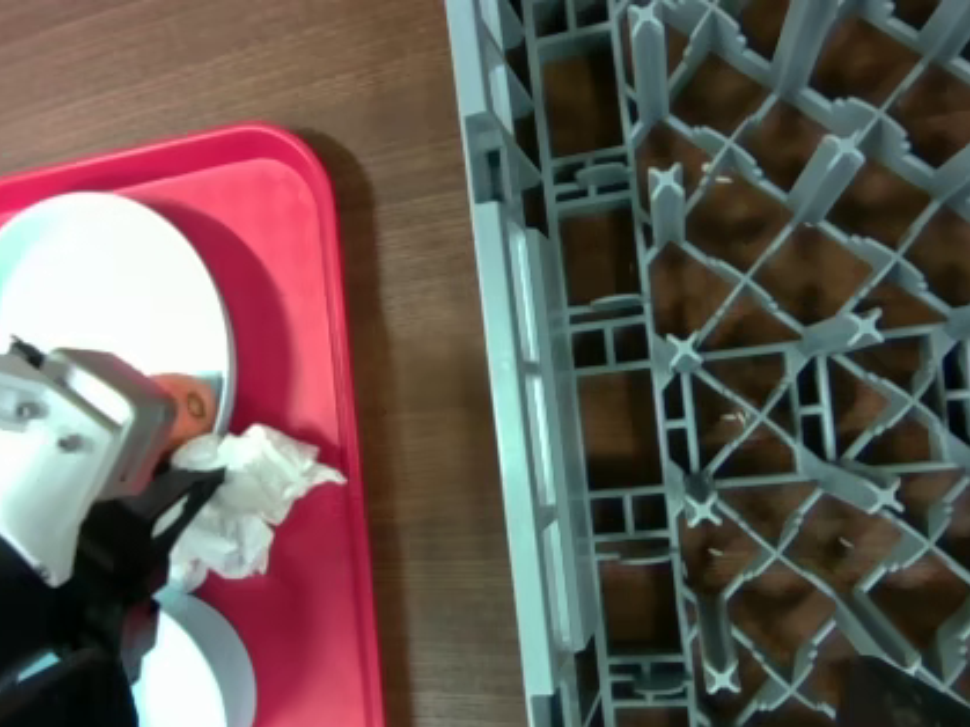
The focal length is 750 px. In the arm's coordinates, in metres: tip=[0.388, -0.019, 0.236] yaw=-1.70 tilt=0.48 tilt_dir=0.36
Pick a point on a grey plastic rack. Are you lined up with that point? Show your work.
Grey plastic rack: pixel (799, 542)
Where the gripper would land: (606, 492)
Offset right in the picture ≈ 0.079 m
Offset up in the picture ≈ -0.020 m
Picture right, in the arm's axes = (cos(yaw), sin(yaw)) = (cos(-1.70), sin(-1.70)) = (-0.129, -0.992)
Picture up, in the arm's axes = (-sin(yaw), cos(yaw)) = (0.992, -0.129)
Move = offset right × picture right + offset up × picture up = 0.079 × (-0.129, -0.992) + (-0.020) × (0.992, -0.129) = (-0.030, -0.076) m
New position = tip + move = (0.388, -0.019) + (-0.030, -0.076) = (0.358, -0.095) m
Distance to move = √((-0.030)² + (-0.076)²) = 0.082 m
Lined up (within 0.02 m)? 0.082 ≥ 0.02, so no
